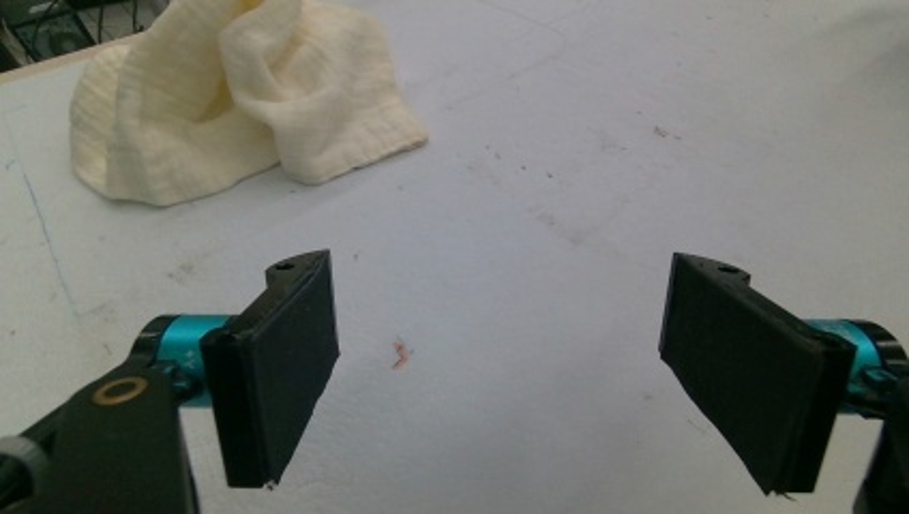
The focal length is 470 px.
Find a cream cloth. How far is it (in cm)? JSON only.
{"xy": [251, 86], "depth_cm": 22.5}
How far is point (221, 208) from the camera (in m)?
0.230
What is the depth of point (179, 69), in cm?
22.6
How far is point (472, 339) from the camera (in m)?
0.176
